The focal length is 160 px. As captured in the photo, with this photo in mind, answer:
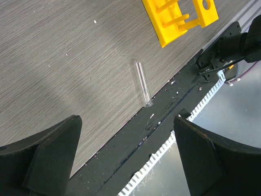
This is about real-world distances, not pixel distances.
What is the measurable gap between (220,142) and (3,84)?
28.8 cm

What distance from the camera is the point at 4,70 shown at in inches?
9.35

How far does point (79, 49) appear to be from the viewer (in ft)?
0.929

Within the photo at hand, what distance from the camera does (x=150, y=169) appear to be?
0.370 m

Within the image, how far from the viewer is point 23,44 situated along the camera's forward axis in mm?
246

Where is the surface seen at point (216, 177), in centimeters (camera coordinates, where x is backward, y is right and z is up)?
(-7.8, 4.2, -3.9)

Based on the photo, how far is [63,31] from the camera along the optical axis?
26.9cm

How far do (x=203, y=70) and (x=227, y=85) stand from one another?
12.3 cm

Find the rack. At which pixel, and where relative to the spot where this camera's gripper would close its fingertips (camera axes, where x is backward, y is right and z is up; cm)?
(179, 18), offset (-14.4, 9.3, 16.6)

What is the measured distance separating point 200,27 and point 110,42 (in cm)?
24.9

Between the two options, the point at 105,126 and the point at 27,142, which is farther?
the point at 105,126

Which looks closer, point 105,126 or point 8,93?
point 8,93

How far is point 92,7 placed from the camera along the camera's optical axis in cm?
28.6

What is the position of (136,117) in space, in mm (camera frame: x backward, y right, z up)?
(-344, 11, -40)

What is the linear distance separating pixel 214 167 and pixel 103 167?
0.278 m

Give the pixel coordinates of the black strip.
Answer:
[163,118]

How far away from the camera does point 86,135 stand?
0.299 m

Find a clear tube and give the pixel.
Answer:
(144, 84)

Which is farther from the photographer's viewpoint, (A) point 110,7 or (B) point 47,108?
(A) point 110,7

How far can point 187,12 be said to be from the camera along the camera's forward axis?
1.260 ft
